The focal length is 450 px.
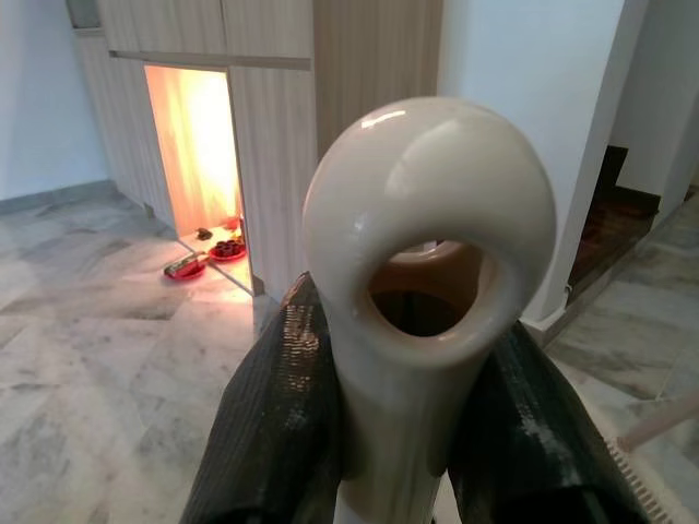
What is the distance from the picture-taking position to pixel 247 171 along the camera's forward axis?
130.8cm

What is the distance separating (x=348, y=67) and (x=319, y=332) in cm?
105.1

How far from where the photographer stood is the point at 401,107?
6.2cm

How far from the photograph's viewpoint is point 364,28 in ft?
3.311

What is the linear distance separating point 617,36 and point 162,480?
4.346 feet

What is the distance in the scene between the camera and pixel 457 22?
1.156 m

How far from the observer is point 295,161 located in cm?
111.4

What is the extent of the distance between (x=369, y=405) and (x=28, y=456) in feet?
4.053

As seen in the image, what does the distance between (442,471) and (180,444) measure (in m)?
1.080

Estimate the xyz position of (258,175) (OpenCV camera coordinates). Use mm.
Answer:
(-279, -246, 1273)

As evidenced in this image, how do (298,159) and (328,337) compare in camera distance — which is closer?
(328,337)

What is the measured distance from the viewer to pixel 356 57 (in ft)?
3.349

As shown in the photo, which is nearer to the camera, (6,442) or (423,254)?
(423,254)

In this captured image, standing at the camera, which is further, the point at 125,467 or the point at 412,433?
the point at 125,467

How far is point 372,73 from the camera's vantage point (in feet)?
3.517

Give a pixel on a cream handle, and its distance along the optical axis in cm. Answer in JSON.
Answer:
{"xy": [425, 273], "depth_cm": 6.4}

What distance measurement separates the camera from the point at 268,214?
1.305 m

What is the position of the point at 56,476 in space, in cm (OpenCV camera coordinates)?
(-63.2, 45.4, 93.6)
